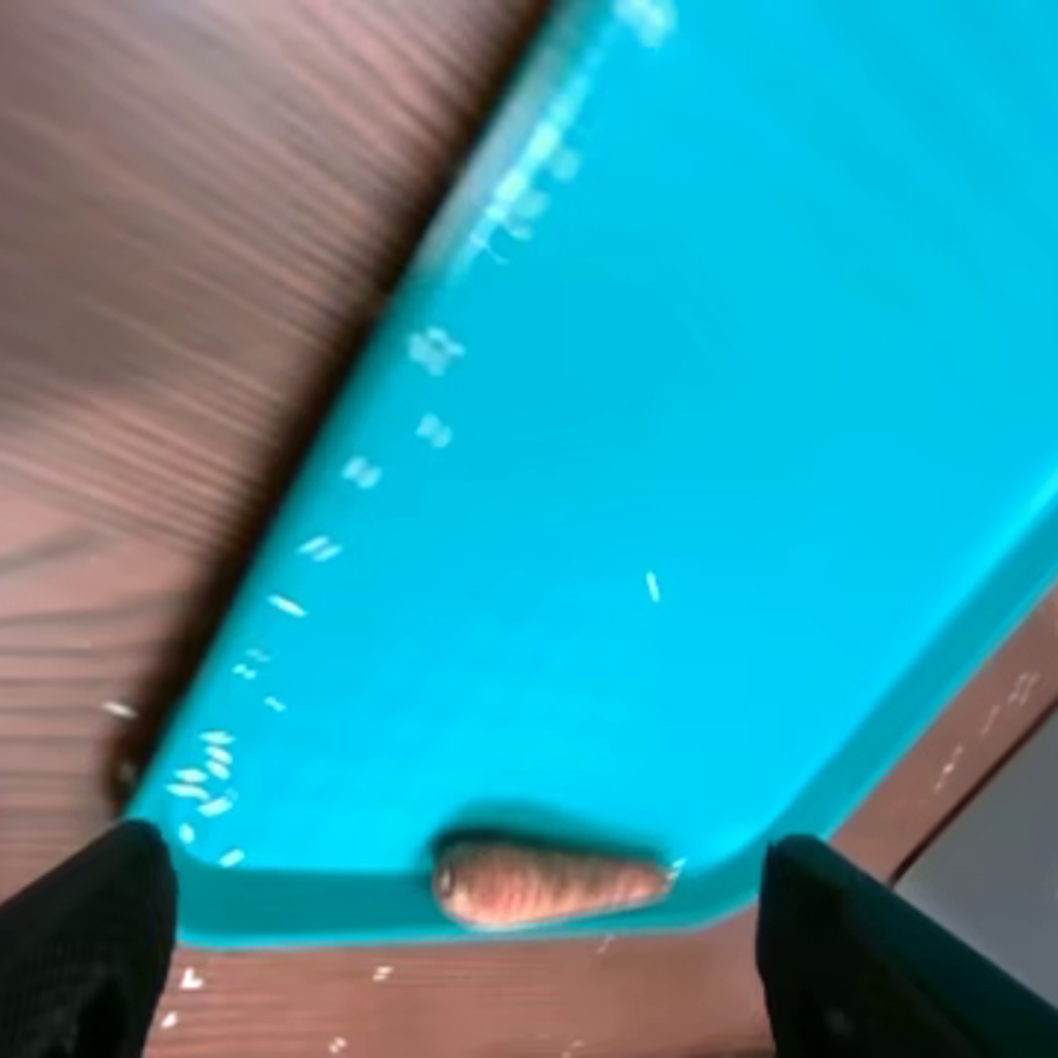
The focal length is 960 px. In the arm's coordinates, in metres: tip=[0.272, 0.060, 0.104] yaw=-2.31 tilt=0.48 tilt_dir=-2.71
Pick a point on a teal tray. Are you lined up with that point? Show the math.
Teal tray: at (868, 260)
Spot straight below the gripper: (204, 383)
Error right in the picture: about 0.159 m
Error up in the picture: about 0.000 m
Picture right, in the arm's axes = (cos(yaw), sin(yaw)) = (cos(-2.31), sin(-2.31)) = (-0.674, -0.739)
Picture up, in the arm's axes = (-sin(yaw), cos(yaw)) = (0.739, -0.674)
Move = error right * picture right + error up * picture up = 0.159 * (-0.674, -0.739) + 0.000 * (0.739, -0.674) = (-0.107, -0.118) m
Goal = tip + move = (0.272, 0.060) + (-0.107, -0.118) = (0.165, -0.058) m
Length of the move = sqrt((-0.107)^2 + (-0.118)^2) = 0.159 m
Lined up (within 0.02 m)? 0.159 >= 0.02, so no
